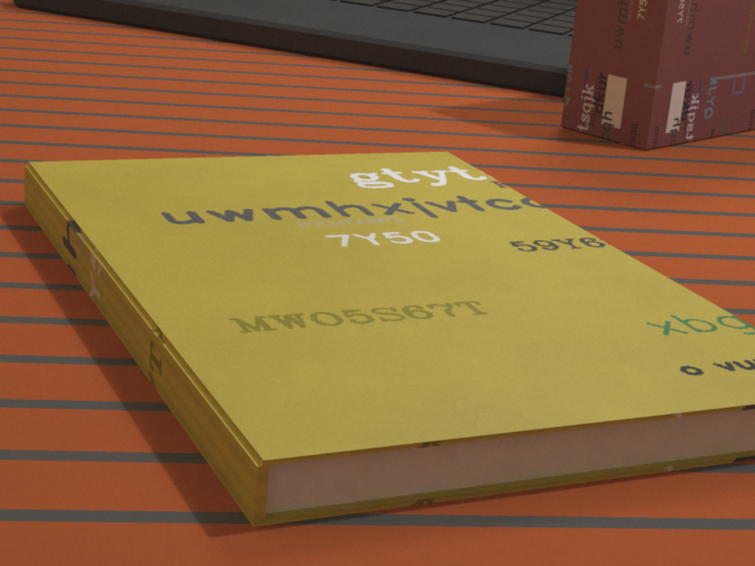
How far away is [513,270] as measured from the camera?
1.116 ft

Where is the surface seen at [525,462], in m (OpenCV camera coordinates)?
(0.026, 0.032, 0.261)

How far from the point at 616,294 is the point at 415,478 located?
96 mm

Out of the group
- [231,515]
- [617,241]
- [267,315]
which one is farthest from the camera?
[617,241]

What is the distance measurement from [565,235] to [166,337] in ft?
0.412

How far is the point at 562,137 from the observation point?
0.528 meters

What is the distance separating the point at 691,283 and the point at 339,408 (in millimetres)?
153

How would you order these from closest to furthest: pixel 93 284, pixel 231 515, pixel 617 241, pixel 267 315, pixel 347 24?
pixel 231 515 → pixel 267 315 → pixel 93 284 → pixel 617 241 → pixel 347 24

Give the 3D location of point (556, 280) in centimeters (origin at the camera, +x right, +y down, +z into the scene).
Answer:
(4.1, -0.1, 33.6)

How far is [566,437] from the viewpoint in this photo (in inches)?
10.34

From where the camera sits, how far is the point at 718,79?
0.539 metres

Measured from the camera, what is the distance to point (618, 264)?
0.351 meters

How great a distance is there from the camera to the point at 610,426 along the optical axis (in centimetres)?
26.6

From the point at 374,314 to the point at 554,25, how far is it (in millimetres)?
416

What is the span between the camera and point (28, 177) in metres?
0.389

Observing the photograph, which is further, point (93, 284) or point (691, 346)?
point (93, 284)

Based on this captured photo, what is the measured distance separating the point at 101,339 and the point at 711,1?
29.6 cm

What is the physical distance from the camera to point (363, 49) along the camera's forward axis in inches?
24.53

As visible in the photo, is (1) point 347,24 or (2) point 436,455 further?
(1) point 347,24

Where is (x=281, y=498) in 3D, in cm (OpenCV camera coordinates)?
(-1.6, 3.5, 24.2)

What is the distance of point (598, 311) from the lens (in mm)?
318

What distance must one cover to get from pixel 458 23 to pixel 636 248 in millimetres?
297
